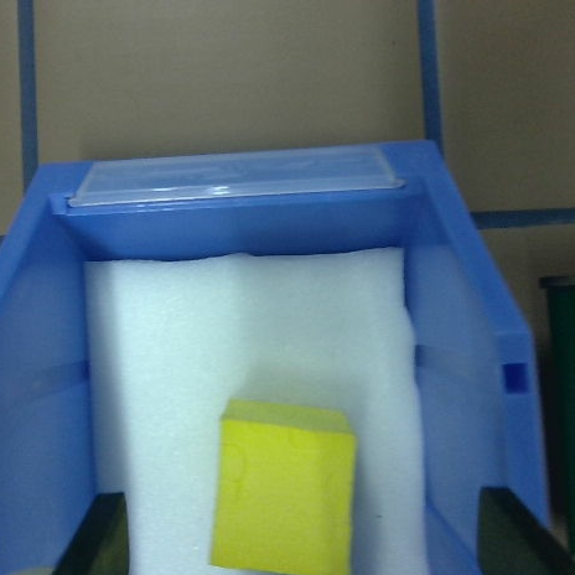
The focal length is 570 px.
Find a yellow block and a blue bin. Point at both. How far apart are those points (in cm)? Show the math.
Yellow block: pixel (288, 455), depth ≈ 24.0 cm
Blue bin: pixel (17, 387), depth ≈ 23.4 cm
Gap across the image ≈ 11.4 cm
Depth gap = 24.0 - 23.4 = 0.6 cm
Distance = sqrt(gap across the image^2 + depth gap^2) = sqrt(11.4^2 + 0.6^2) = 11.4 cm
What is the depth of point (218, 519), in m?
0.240
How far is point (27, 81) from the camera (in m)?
0.343
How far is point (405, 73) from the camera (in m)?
0.333
